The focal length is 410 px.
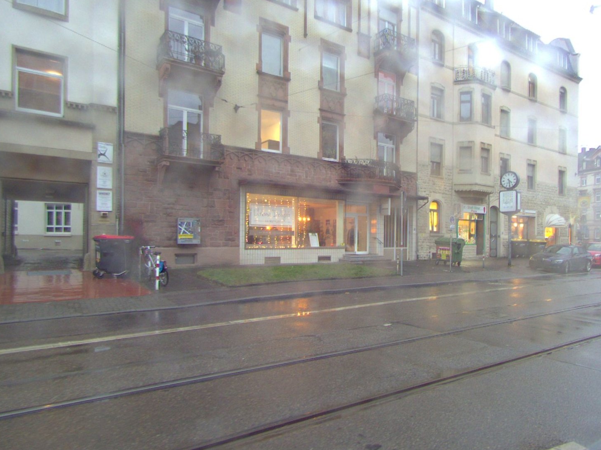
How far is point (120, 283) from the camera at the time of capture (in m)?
10.6

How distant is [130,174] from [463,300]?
12.6 m

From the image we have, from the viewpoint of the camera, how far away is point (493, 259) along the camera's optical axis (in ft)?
67.5

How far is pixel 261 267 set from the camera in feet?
49.3

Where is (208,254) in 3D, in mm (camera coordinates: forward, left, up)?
(17404, 3907, -1193)

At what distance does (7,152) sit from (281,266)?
1012 cm

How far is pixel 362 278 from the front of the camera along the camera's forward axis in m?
14.0

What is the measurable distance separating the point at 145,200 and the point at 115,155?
191 centimetres

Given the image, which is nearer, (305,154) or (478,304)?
(478,304)

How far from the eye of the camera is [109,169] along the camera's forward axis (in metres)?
15.2

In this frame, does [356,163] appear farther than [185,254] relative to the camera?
Yes

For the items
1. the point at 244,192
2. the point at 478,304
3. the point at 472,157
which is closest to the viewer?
the point at 478,304

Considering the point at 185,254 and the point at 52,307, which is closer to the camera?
the point at 52,307

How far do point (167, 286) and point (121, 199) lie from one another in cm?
601

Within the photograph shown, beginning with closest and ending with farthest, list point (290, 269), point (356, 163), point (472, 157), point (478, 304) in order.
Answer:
point (478, 304)
point (290, 269)
point (356, 163)
point (472, 157)

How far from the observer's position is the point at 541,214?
32.9m

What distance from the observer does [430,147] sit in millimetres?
25711

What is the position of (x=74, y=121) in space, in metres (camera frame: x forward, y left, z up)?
(14.55, 7.86, 3.46)

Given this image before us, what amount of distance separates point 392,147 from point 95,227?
1623 centimetres

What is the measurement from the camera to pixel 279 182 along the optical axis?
18378 mm

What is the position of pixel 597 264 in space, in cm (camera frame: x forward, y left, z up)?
(2464, -1837, -235)

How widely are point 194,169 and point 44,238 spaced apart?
24.2m

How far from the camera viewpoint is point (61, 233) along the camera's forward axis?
34568 mm
